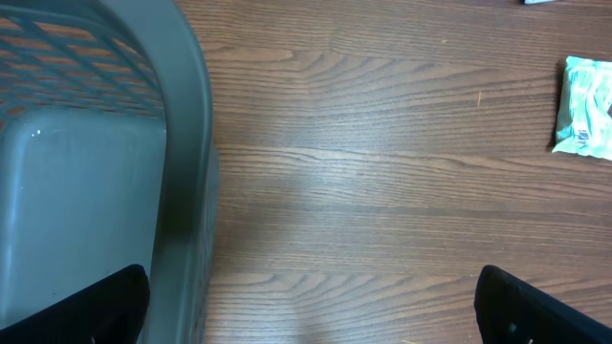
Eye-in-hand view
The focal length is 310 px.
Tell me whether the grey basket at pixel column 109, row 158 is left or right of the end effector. Hmm, left.
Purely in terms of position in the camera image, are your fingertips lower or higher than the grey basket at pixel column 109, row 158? In the camera image, the fingertips appear lower than the grey basket at pixel column 109, row 158.
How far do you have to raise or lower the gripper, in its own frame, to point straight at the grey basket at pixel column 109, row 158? The gripper's vertical error to the grey basket at pixel column 109, row 158, expressed in its own frame, is 7 cm down.
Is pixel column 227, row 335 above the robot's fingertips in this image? No.
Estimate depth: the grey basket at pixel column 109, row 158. The grey basket at pixel column 109, row 158 sits about 36 cm away.
